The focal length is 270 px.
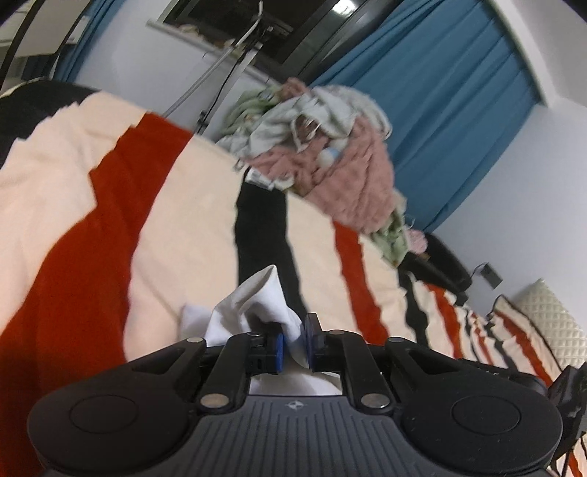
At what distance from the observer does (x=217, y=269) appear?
26.9 centimetres

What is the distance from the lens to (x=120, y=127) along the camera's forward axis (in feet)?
1.039

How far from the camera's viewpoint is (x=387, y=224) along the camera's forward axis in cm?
135.1

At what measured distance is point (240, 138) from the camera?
1068mm

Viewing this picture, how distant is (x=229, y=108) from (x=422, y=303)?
126.3 cm

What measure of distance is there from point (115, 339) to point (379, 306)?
0.438m

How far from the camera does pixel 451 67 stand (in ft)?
4.021

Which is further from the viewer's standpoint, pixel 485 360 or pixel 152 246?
pixel 485 360

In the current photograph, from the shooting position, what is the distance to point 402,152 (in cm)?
159.2

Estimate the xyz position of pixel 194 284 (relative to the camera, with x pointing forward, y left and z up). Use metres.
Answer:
(0.236, 0.093, -0.025)

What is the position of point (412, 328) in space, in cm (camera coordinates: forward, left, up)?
(52.2, -24.2, -14.8)

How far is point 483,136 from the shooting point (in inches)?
60.92

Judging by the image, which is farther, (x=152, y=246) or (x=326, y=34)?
(x=326, y=34)

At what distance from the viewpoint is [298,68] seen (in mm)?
1370

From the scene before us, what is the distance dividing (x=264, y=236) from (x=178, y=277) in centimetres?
16.4

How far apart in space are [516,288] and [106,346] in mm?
1883

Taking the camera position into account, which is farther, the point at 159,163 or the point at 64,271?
the point at 159,163
